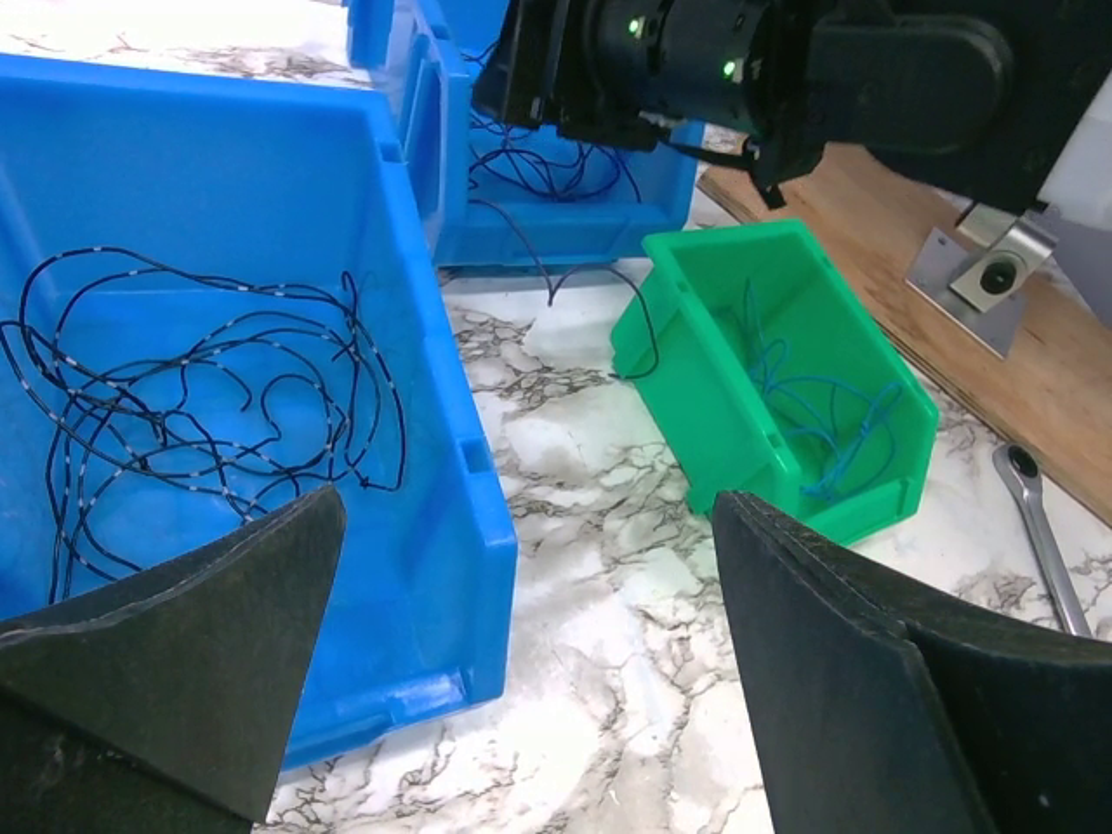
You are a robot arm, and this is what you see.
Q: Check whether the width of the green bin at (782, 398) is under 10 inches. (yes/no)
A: Yes.
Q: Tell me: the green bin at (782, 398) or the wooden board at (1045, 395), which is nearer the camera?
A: The green bin.
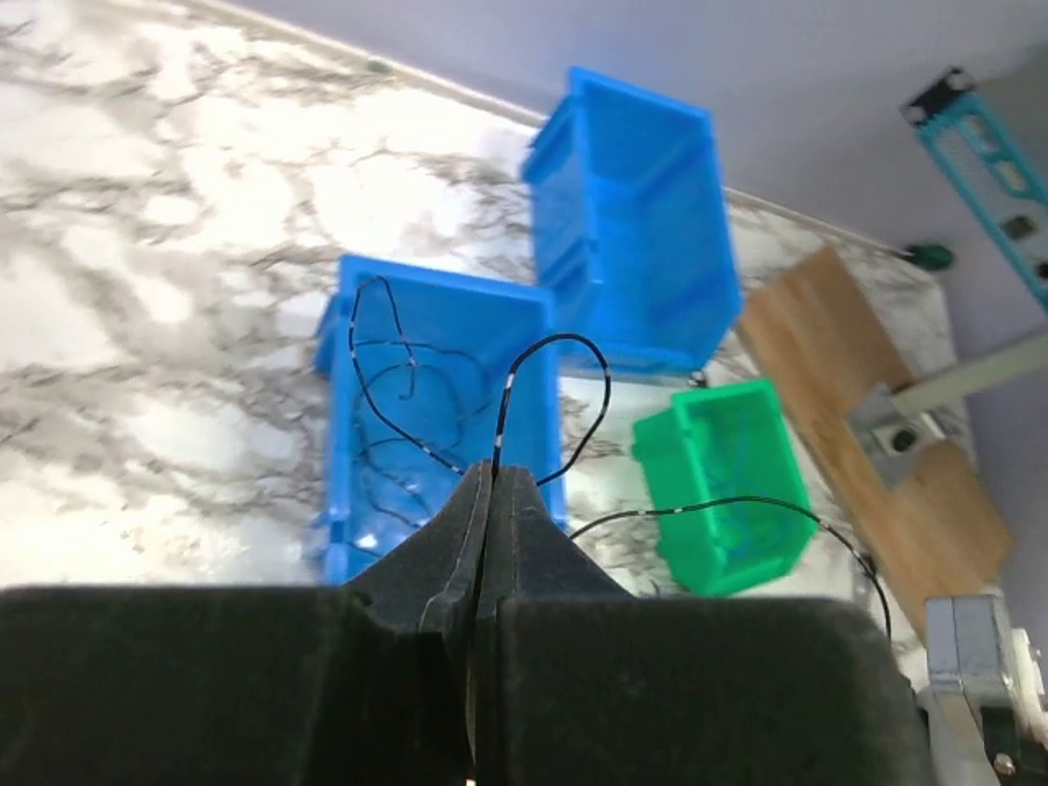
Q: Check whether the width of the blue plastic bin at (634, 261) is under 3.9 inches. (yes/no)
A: No.
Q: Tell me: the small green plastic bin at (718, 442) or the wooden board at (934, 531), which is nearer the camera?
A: The small green plastic bin.
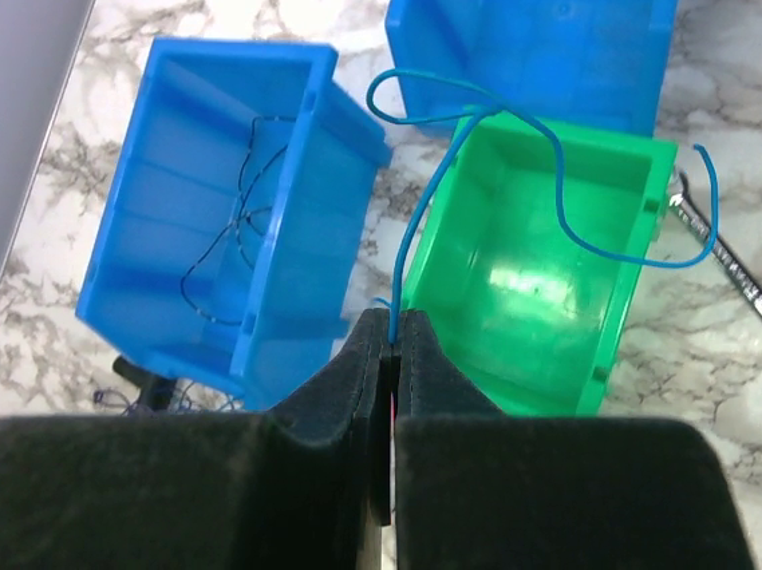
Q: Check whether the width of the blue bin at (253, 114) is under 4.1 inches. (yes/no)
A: No.
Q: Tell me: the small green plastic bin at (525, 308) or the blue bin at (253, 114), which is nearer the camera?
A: The small green plastic bin.
